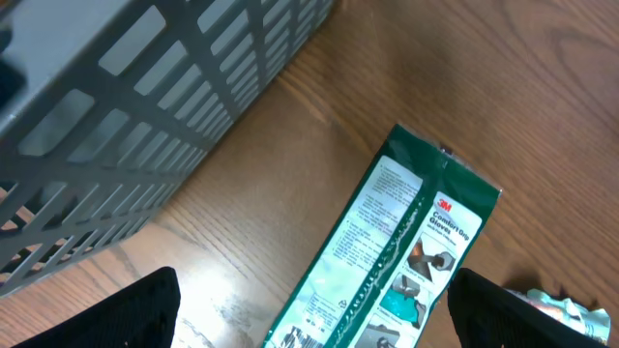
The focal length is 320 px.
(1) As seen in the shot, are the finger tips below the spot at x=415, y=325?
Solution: no
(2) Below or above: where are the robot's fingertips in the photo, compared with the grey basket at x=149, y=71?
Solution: below
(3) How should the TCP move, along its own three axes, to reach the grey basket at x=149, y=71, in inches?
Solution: left: 2.4, then up: 2.2, then forward: 2.1
